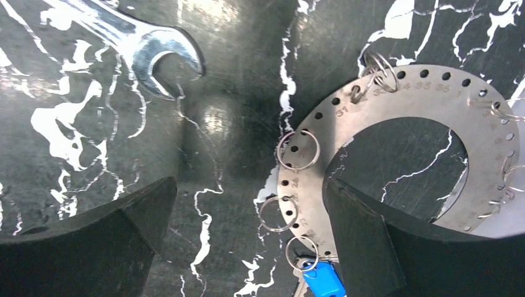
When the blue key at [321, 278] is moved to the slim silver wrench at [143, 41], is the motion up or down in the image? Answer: Up.
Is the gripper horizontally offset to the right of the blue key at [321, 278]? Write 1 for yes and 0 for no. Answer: 0
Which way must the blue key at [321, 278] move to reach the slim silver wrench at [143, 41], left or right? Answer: Left.
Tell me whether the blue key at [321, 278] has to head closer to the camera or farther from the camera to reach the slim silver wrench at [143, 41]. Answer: Closer.
